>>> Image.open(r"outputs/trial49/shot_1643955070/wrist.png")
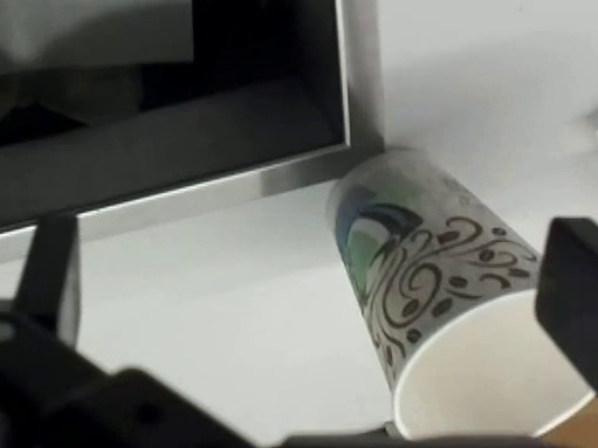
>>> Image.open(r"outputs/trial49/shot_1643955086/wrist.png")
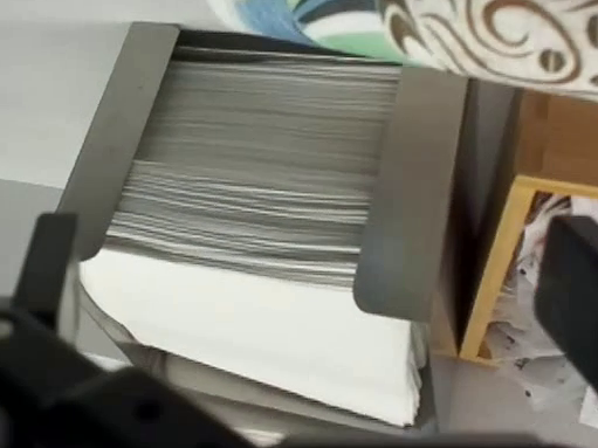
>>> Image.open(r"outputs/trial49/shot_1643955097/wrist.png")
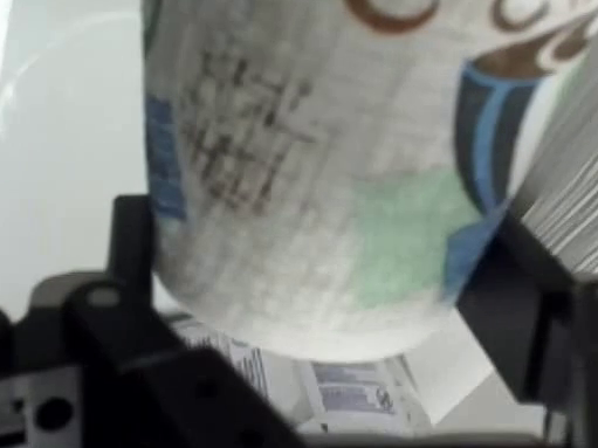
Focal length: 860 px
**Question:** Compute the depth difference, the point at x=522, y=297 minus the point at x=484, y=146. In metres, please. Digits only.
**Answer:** 0.036

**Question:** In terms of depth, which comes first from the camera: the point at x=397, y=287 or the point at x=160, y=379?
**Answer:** point at x=160, y=379

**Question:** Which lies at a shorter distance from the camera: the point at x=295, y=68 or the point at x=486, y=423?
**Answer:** point at x=295, y=68

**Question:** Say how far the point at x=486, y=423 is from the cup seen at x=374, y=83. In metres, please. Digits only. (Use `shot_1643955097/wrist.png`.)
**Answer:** 0.451

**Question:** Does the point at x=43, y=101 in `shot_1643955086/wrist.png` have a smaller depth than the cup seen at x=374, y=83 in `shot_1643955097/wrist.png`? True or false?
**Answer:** False

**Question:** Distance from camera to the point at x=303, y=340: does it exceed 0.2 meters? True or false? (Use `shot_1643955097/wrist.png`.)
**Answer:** False

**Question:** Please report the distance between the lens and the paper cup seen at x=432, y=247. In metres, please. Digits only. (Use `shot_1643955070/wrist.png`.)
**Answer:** 0.356

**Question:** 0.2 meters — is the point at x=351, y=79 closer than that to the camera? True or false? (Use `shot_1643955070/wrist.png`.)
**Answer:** False

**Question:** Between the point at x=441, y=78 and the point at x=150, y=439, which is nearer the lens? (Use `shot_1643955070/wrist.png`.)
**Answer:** point at x=150, y=439

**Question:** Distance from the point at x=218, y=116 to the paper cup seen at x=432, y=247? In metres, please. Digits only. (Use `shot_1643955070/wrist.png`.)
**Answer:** 0.139

